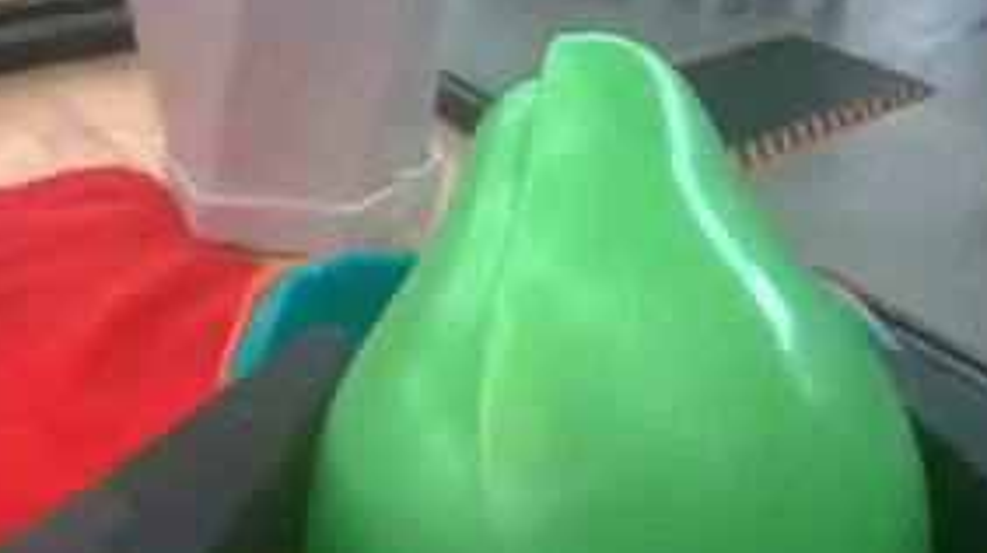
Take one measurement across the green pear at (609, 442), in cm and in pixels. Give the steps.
Actual size ≈ 4.2 cm
Edges: (320, 442), (915, 442)
Apparent size = 915 − 320 = 595 px
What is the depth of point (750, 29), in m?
3.403
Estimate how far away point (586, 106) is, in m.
0.090
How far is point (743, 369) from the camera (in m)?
0.074
